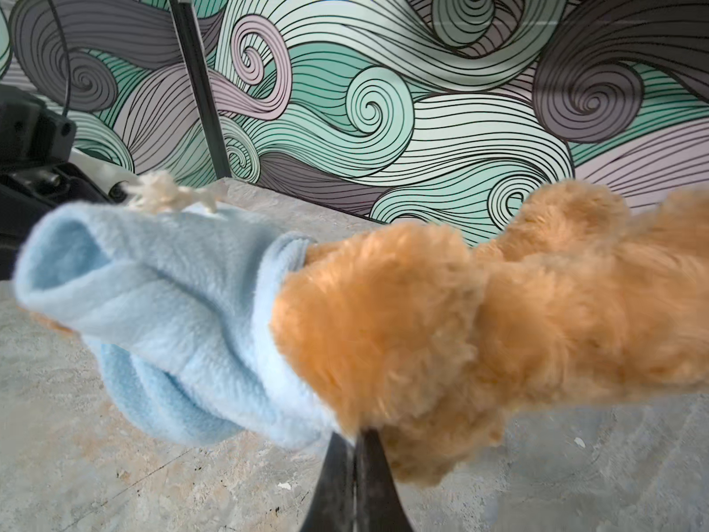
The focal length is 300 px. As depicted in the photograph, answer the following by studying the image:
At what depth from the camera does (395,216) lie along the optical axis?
24.52 inches

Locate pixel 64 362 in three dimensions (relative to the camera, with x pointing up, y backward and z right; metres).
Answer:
(-0.107, -0.355, -0.345)

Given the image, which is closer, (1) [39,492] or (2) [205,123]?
(1) [39,492]

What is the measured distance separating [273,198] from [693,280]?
0.680m

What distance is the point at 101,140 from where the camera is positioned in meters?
0.587

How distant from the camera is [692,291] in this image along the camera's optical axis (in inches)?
3.74

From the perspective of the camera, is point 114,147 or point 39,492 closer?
point 39,492

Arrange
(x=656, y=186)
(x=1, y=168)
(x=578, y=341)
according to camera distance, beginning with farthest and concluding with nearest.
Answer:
(x=656, y=186)
(x=1, y=168)
(x=578, y=341)

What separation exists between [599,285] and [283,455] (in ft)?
0.913

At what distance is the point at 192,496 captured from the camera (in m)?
0.253

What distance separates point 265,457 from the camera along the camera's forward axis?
0.276 m

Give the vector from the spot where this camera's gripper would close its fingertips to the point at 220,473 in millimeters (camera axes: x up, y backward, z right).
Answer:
(-123, -171, -117)

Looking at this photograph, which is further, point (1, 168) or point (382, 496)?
point (1, 168)

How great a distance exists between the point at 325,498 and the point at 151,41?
83.3 centimetres

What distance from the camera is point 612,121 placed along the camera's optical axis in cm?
39.0

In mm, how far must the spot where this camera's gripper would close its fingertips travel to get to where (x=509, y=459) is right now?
255

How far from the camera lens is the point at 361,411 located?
71 millimetres

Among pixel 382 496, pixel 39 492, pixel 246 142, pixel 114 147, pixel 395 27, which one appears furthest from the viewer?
pixel 246 142

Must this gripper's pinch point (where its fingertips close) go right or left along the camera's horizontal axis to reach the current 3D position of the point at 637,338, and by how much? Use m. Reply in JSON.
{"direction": "right", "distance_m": 0.089}

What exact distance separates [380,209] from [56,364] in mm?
542

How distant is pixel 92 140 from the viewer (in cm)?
57.3

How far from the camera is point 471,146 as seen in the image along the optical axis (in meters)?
0.492

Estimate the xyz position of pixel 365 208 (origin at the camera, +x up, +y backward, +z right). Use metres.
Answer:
(0.117, -0.650, 0.025)

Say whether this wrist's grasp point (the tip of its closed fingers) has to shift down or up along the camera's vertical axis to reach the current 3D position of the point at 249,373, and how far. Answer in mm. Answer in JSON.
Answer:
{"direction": "up", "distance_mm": 22}

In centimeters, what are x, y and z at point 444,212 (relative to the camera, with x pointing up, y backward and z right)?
(9.5, -56.6, 17.1)

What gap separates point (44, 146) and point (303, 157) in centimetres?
54.8

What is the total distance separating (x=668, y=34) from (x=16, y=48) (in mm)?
892
